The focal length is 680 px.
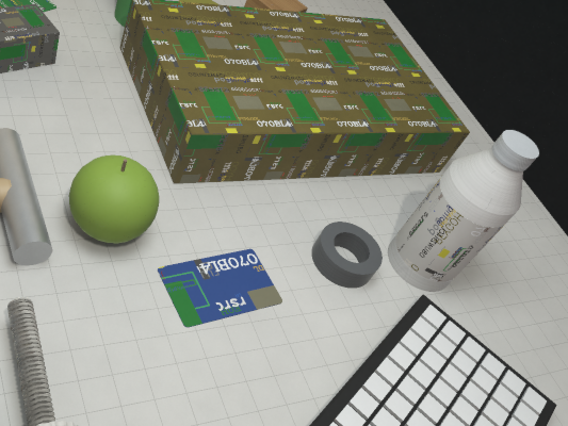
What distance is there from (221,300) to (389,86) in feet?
0.98

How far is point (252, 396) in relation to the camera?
454 millimetres

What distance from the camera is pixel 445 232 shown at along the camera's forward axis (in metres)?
0.54

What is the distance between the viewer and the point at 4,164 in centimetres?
47.5

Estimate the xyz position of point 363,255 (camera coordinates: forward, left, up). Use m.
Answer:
(0.574, -0.066, -0.036)

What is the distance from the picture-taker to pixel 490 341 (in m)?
0.58

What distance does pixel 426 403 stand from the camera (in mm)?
485

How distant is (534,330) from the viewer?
1.987 ft

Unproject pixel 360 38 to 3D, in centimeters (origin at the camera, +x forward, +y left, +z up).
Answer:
(72.1, -7.9, 18.1)

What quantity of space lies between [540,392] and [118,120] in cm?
41.1

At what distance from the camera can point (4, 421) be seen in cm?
38.0

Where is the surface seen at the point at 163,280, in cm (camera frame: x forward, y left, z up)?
(49.0, 8.8, -5.0)

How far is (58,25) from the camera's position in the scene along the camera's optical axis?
0.65 metres

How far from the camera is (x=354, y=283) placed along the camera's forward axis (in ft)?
1.81
